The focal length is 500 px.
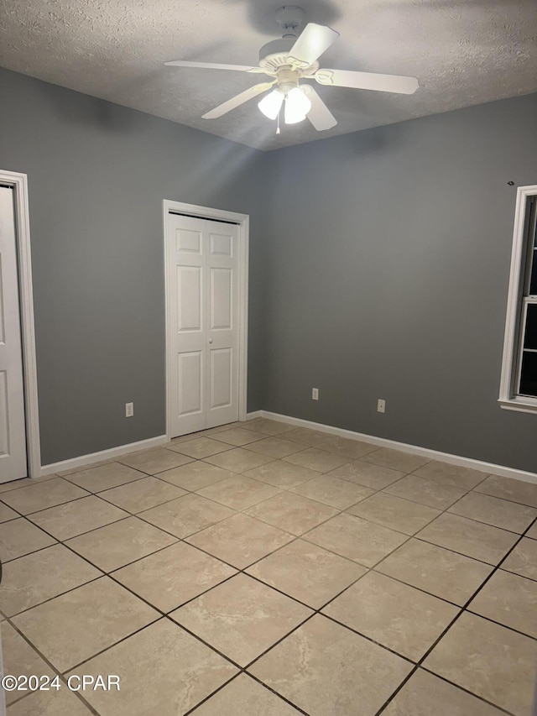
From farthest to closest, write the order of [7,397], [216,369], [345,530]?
[216,369] > [7,397] > [345,530]

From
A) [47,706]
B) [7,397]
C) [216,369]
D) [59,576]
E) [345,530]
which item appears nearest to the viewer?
[47,706]

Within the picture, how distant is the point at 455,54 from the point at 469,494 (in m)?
2.70

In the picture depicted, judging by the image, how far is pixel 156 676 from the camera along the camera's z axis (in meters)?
1.75

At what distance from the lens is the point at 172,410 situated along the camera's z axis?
4.42 m

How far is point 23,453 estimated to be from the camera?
3.48 m

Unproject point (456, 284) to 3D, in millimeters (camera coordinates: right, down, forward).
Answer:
(1436, -565, 3822)

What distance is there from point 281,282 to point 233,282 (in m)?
0.48

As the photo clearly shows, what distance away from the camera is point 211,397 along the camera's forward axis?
4.82 m

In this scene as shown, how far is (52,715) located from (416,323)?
343 cm

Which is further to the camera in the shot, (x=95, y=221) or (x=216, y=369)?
(x=216, y=369)

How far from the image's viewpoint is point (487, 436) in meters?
3.76

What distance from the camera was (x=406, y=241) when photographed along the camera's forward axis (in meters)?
4.07

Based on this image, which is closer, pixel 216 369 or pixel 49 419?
pixel 49 419

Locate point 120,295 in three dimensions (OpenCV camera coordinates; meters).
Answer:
(-1.16, -0.48, 3.90)

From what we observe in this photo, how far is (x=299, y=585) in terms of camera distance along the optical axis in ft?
7.54

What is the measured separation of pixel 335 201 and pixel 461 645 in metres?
3.61

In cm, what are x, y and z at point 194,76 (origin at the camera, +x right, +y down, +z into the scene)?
(-48, -181, 322)

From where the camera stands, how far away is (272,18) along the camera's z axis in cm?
249

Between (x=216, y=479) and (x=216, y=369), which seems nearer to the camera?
(x=216, y=479)

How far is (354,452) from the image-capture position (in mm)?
4215

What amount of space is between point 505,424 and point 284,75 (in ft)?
9.13

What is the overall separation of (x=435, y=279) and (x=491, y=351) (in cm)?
69
